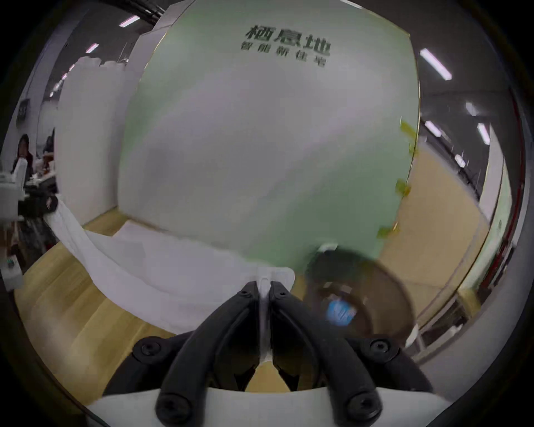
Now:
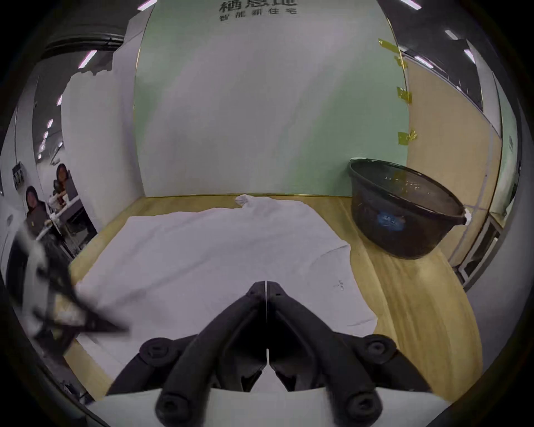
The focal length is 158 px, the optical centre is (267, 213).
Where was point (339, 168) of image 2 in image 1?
[307, 249]
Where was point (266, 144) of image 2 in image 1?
[241, 209]
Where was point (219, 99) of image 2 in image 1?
[208, 144]
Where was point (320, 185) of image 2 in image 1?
[283, 260]
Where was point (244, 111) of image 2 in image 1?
[228, 167]
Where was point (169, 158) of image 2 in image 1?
[146, 185]
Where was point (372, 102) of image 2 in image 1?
[366, 190]
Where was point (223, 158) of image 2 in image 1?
[196, 207]
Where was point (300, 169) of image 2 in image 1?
[268, 242]
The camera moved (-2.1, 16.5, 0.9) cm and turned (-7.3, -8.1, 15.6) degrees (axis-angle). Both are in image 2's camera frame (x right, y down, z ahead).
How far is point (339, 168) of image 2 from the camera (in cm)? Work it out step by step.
Same point in image 1: (307, 249)
Lens distortion: too large to triangulate
Depth by eye ≈ 50.3 cm
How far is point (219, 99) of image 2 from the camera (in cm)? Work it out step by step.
Same point in image 1: (208, 144)
Lens distortion: too large to triangulate
Depth by eye ≈ 42.9 cm
